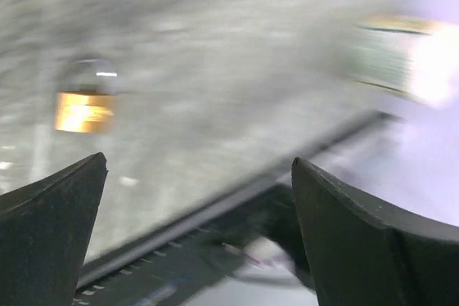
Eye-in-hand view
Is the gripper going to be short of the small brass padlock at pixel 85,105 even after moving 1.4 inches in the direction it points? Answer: yes
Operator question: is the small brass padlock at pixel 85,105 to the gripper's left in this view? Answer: yes
